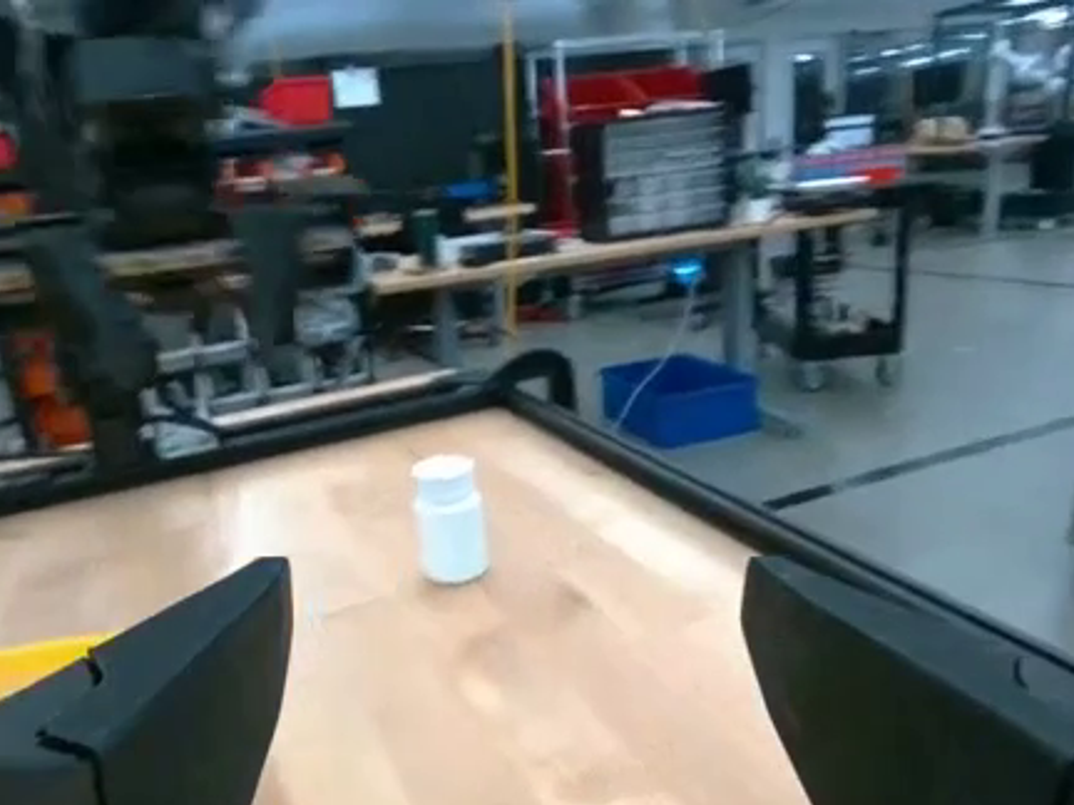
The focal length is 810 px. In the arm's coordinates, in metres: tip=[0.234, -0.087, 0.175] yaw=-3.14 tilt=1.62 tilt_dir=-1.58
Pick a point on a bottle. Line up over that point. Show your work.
Bottle: at (451, 525)
Spot straight below the gripper: below the picture
Gap right in the picture ≈ -0.017 m
Gap up in the picture ≈ 0.341 m
Picture right, in the arm's axes = (cos(yaw), sin(yaw)) = (cos(-3.14), sin(-3.14)) = (-1.000, -0.002)
Picture up, in the arm's axes = (-sin(yaw), cos(yaw)) = (0.002, -1.000)
Move = gap right * picture right + gap up * picture up = -0.017 * (-1.000, -0.002) + 0.341 * (0.002, -1.000) = (0.018, -0.341) m
Goal = tip + move = (0.234, -0.087) + (0.018, -0.341) = (0.252, -0.428) m
Distance to move = sqrt(0.018^2 + (-0.341)^2) = 0.341 m
Lined up before moving (within 0.02 m)? 0.341 >= 0.02, so no
